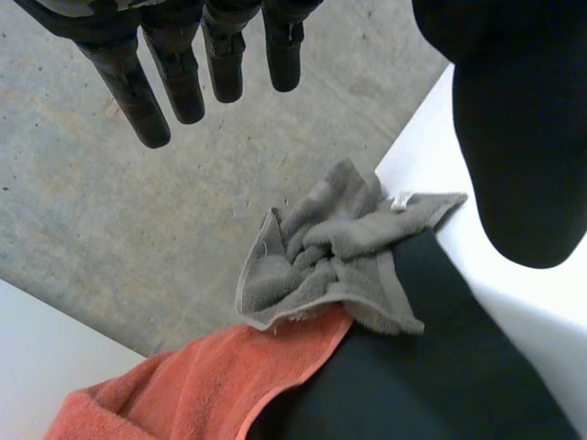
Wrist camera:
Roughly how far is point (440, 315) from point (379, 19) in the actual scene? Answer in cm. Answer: That's roughly 54.6 centimeters.
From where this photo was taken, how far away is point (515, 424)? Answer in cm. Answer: 17.4 centimeters from the camera.
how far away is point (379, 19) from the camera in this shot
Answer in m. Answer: That's 0.617 meters.
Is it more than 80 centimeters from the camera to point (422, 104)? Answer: No
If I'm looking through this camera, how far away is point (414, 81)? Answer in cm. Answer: 64.4 centimeters or so.
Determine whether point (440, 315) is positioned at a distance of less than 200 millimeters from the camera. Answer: No
